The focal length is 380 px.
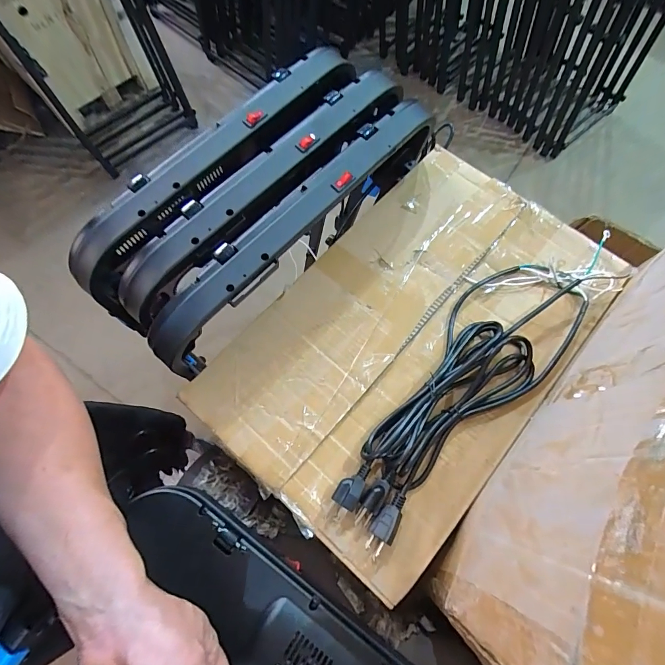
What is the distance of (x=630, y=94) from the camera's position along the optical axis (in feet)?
5.595

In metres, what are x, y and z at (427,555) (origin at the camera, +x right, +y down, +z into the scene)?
(0.102, 0.239, 0.407)

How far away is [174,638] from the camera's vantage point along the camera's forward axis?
0.311 meters

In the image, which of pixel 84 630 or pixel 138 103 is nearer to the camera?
pixel 84 630

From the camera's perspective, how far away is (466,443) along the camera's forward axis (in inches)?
17.87

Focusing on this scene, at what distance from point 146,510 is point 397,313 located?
39.1 cm

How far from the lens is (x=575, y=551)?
0.248 metres

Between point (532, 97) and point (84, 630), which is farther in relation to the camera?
point (532, 97)

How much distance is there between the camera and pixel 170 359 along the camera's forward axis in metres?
0.424

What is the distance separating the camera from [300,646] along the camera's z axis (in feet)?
1.290

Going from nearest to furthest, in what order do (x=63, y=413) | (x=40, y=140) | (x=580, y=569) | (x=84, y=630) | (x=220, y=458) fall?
1. (x=580, y=569)
2. (x=84, y=630)
3. (x=63, y=413)
4. (x=220, y=458)
5. (x=40, y=140)

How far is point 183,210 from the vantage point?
428 millimetres

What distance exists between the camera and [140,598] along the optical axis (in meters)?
0.315

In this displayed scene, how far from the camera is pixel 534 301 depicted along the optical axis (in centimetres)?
52.0

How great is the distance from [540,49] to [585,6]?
208mm

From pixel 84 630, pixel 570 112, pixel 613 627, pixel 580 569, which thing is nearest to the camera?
pixel 613 627

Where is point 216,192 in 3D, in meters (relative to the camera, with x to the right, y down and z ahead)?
(-0.132, -0.159, 0.432)

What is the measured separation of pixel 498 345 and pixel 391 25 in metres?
2.254

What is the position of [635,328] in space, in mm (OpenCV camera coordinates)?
(312, -4, 391)

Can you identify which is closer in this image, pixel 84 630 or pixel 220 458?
pixel 84 630

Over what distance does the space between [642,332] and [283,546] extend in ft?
1.519

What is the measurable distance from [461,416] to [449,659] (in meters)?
0.274

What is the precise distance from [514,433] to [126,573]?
42.4 cm
